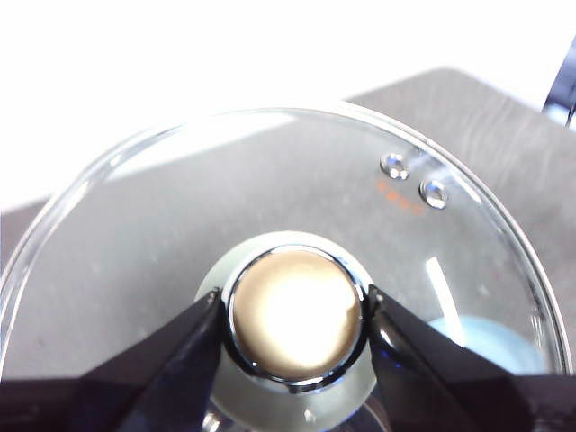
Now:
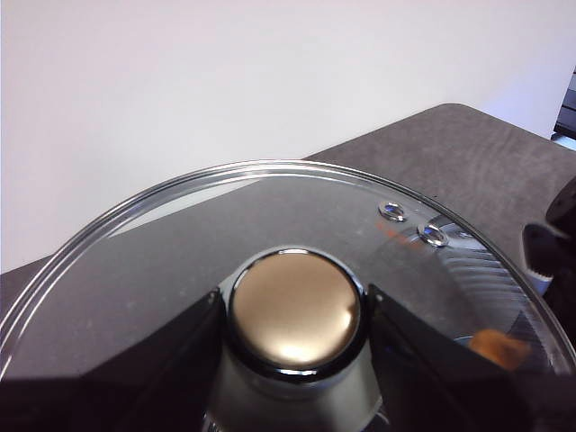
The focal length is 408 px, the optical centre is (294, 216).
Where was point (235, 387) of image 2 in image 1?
moved
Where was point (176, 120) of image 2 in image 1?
[153, 63]
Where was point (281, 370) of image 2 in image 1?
moved
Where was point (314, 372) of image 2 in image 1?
moved
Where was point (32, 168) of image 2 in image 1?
out of view
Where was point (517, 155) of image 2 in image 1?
[512, 126]
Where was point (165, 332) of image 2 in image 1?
on the gripper
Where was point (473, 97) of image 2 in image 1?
[471, 63]
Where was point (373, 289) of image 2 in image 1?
on the gripper
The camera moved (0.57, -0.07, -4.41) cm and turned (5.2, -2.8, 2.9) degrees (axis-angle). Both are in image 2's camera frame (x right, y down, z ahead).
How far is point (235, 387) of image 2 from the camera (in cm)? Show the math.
Same point in image 1: it moved, so can't triangulate
Depth by eye ≈ 11.8 cm
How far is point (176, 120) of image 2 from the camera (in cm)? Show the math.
Same point in image 1: (153, 63)
Lens distortion: small
Corrected for the turn = (153, 63) rotated by (-5.2, 2.8, -2.9) degrees = (172, 112)
Disparity in y = 112 − 120 = -8 px, too small to triangulate
Depth by eye ≈ 75.6 cm
